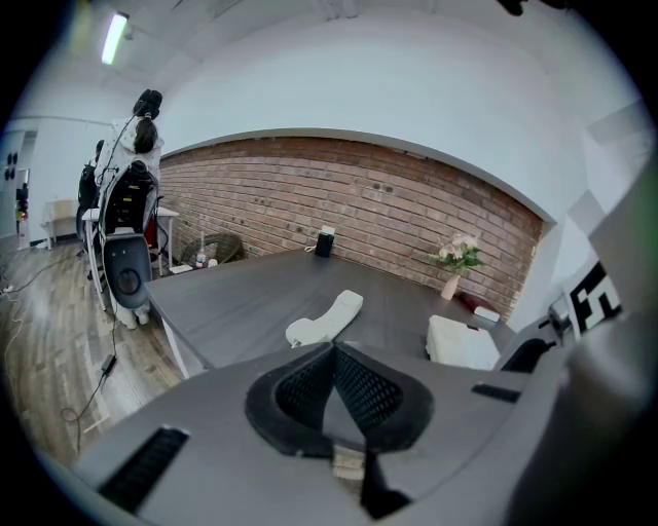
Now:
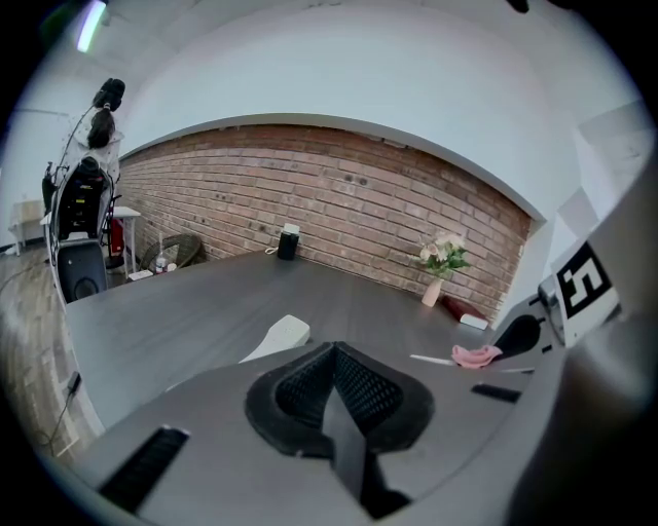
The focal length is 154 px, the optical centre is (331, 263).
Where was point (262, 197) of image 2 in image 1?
[299, 202]
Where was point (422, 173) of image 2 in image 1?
[440, 181]
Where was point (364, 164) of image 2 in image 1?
[390, 174]
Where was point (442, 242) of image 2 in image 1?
[458, 243]
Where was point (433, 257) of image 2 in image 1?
[450, 255]
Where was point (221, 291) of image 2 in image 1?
[284, 276]
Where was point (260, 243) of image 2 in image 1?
[297, 243]
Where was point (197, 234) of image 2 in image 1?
[236, 234]
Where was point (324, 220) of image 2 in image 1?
[355, 223]
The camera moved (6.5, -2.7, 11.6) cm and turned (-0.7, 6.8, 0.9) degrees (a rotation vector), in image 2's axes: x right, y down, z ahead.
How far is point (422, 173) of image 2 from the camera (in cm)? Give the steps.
Match in image 1: (440, 181)
Lens distortion: too large to triangulate
Depth by eye ≈ 62.2 cm
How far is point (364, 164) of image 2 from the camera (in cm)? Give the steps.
Match in image 1: (390, 174)
Lens distortion: too large to triangulate
Depth by eye ≈ 66.2 cm
